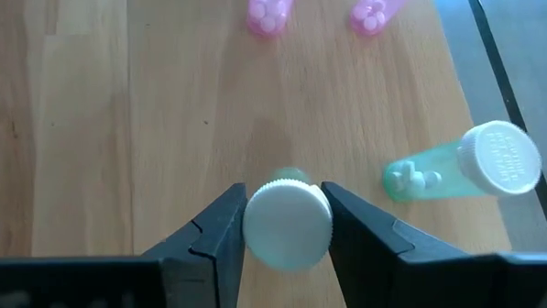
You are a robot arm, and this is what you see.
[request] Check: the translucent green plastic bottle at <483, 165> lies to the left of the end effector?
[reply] no
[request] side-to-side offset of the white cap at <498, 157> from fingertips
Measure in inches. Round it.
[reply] Should be 3 inches to the right.
